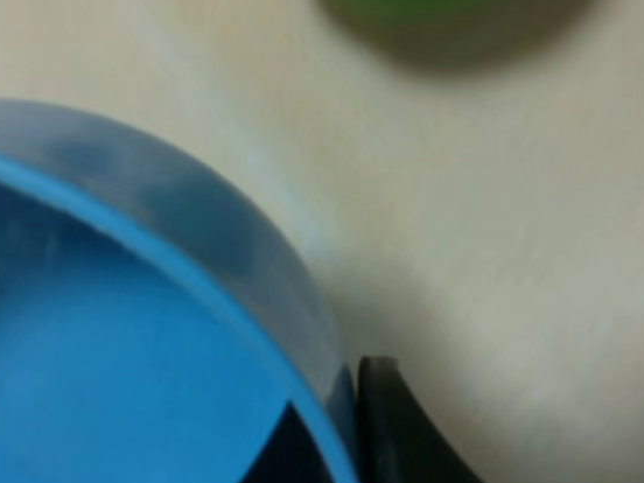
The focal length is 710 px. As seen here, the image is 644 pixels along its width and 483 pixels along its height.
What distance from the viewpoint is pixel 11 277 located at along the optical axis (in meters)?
0.14

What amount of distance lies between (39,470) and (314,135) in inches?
4.35

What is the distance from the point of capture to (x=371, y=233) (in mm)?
207

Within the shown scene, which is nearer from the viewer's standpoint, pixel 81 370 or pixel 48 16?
pixel 81 370

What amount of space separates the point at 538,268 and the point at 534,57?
2.35 inches

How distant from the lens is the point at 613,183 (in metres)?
0.20

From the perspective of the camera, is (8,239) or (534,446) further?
(534,446)

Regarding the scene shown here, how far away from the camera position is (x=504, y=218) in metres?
0.20

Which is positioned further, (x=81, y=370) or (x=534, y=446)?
(x=534, y=446)

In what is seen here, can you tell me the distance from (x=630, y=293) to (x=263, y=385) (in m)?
0.12

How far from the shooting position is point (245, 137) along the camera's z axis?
0.20m

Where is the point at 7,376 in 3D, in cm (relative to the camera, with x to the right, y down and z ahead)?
(-6.3, 2.7, 14.4)

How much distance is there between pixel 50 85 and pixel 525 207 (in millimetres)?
140

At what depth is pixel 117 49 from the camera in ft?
0.66

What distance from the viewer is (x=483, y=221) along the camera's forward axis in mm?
205

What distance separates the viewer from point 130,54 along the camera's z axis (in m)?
0.20

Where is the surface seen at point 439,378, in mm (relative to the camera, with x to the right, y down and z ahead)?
(35, 41, 214)

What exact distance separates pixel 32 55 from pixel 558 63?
148 millimetres

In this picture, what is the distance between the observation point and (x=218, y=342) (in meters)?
0.14

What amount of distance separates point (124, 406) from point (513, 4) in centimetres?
14.4

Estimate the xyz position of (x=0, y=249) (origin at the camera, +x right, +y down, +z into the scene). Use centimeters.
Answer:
(-6.2, 0.1, 13.8)
